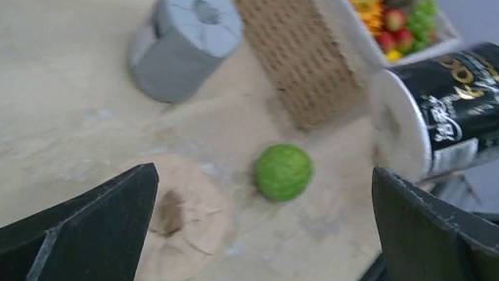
**Question:** If a wipe transition reveals the image starting from the left edge, is the gripper revealed before or after the black-wrapped paper towel roll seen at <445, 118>?
A. after
B. before
**Answer:** B

**Question:** If the lens is focused on the green fruit seen at <284, 168>, should I tell the photographer to turn the focus nearer or farther to sharpen the black-wrapped paper towel roll?
A. nearer
B. farther
**Answer:** A

**Question:** A vertical partition drawn in the image halfway between the black-wrapped paper towel roll and the green fruit seen at <284, 168> splits the picture in two. Which part holds the green fruit seen at <284, 168>: left or right?
A. left
B. right
**Answer:** A

